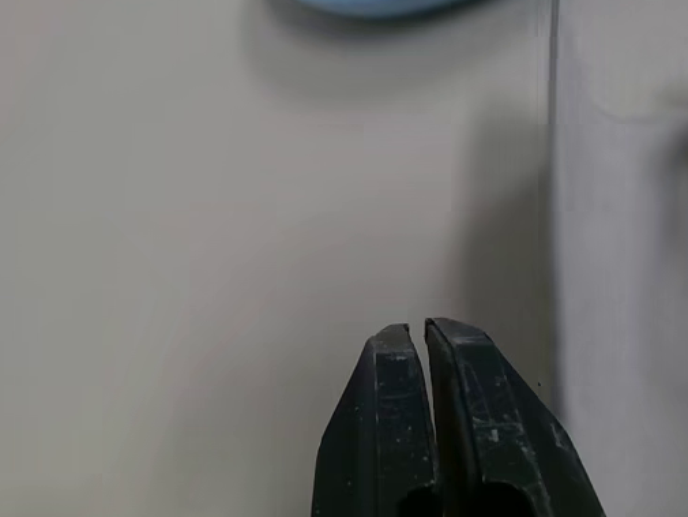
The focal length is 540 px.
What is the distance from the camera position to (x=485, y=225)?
0.512 ft

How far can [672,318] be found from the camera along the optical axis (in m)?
0.12

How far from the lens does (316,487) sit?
0.201 feet

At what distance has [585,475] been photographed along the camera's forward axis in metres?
0.06

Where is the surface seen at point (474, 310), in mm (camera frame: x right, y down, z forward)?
(36, 14, 147)

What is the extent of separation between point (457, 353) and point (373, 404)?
0.02 meters

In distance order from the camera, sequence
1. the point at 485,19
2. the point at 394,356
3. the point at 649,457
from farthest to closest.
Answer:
the point at 485,19, the point at 649,457, the point at 394,356

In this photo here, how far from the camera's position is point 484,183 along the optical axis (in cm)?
16.3

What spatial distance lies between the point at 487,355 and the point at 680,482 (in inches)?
2.41

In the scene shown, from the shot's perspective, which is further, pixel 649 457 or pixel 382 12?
pixel 382 12

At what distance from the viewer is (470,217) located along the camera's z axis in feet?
0.52

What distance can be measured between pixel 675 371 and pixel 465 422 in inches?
3.01

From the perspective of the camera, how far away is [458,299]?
151 millimetres

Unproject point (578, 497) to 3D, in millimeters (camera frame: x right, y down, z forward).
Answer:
(26, 27, 58)

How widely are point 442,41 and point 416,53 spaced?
0.033 ft

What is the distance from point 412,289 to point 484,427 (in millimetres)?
94

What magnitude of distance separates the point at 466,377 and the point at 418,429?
0.01 m

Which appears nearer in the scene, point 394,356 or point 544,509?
point 544,509

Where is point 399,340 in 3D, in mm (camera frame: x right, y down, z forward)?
(9, 13, 84)

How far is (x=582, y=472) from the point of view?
0.201ft

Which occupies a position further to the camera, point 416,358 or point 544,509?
point 416,358

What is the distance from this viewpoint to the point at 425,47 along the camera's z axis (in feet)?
0.65

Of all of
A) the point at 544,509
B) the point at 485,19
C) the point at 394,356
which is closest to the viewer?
the point at 544,509
